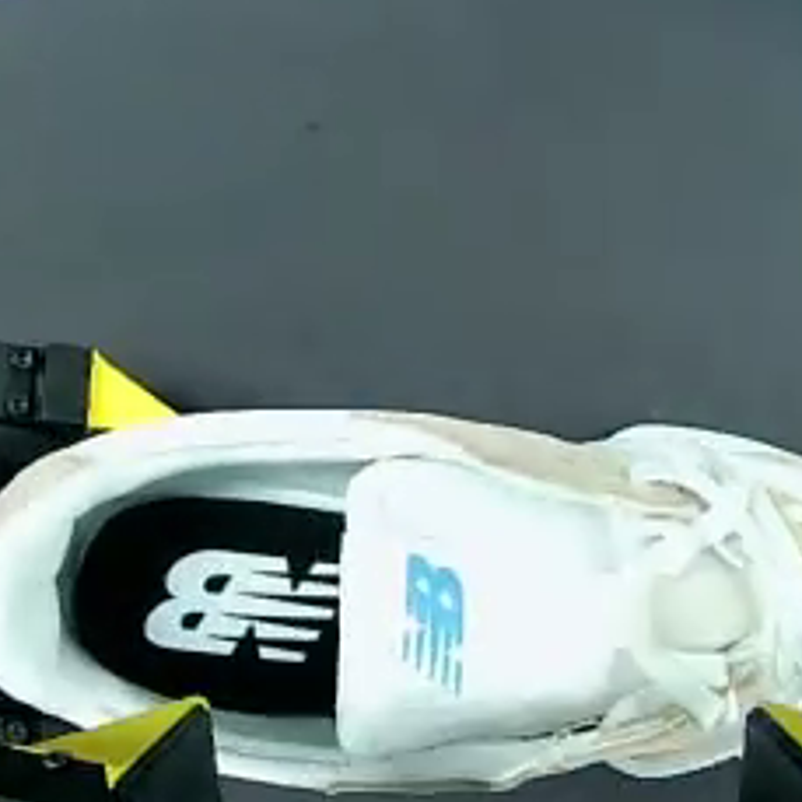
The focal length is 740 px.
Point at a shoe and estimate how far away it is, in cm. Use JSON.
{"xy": [408, 600], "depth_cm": 14.1}
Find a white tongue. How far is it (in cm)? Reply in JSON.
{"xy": [492, 607], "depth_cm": 14.5}
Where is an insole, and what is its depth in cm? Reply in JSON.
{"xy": [197, 597], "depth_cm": 18.7}
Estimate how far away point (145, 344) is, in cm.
22.9
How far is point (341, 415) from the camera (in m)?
0.152
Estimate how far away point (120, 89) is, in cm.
23.3
